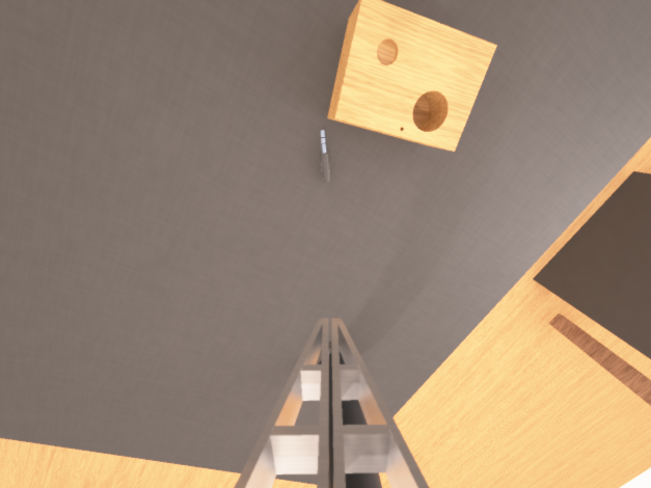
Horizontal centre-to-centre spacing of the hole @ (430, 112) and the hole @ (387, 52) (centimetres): 7.7
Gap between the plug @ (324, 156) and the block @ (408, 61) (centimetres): 1.4
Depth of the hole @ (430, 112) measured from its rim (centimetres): 4.9
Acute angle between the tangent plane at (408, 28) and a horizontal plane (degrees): 0
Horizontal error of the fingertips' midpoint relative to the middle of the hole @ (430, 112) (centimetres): 16.0
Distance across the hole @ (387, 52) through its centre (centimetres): 2.2
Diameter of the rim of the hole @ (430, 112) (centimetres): 4.1
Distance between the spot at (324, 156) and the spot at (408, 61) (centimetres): 14.4
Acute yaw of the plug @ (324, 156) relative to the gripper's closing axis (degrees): 86
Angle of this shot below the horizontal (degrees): 65
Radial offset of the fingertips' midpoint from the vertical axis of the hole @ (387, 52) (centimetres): 15.1
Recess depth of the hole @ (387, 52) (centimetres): 0.9
